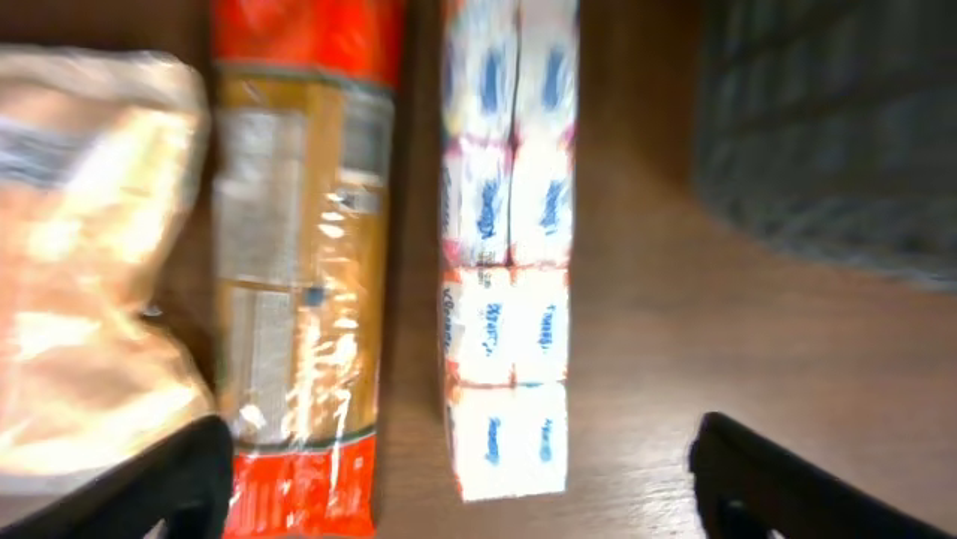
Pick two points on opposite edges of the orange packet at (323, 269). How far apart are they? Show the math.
Actual size ≈ 8.2 cm
Edges: (216, 269), (385, 269)
Size in the image = 385 - 216 = 169 px
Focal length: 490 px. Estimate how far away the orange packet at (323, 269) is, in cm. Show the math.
Depth = focal length × actual size / size in the image = 490 × 8.2 / 169 = 23.8 cm
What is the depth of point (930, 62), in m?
0.160
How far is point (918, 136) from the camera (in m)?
0.164
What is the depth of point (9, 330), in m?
0.217
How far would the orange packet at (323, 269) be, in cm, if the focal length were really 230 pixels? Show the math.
Depth = focal length × actual size / size in the image = 230 × 8.2 / 169 = 11.2 cm
